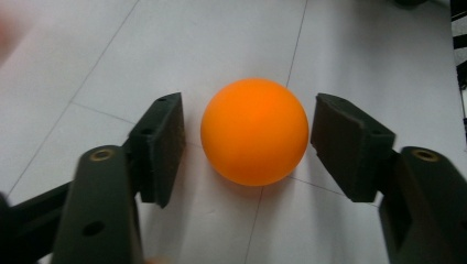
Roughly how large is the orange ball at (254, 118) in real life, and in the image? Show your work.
True size ≈ 3.8 cm
Edge pixels: (254, 78), (254, 186)
Size in the image = 186 − 78 = 108 px
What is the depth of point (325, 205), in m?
0.107
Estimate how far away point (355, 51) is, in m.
0.147
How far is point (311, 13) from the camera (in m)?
0.153
